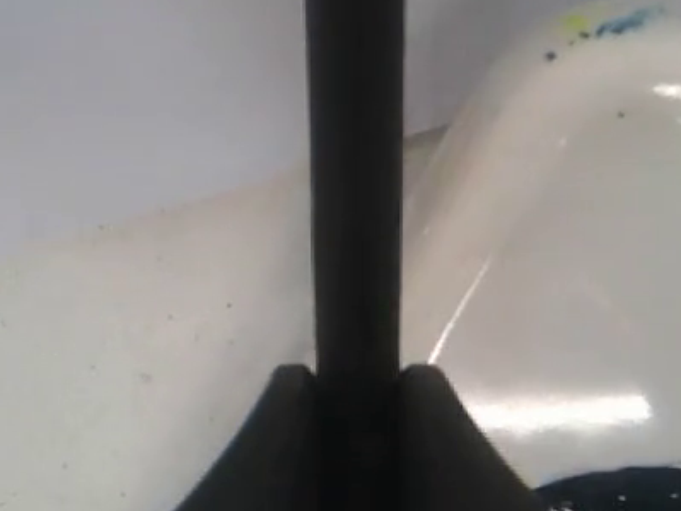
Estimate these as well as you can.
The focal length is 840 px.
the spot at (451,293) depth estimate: 149 millimetres
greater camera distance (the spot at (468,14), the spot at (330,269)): The spot at (468,14)
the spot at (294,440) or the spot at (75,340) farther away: The spot at (75,340)
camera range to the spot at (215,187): 147 millimetres
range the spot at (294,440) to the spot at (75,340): 78 millimetres
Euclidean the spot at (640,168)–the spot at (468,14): 39 millimetres
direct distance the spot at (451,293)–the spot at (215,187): 46 millimetres
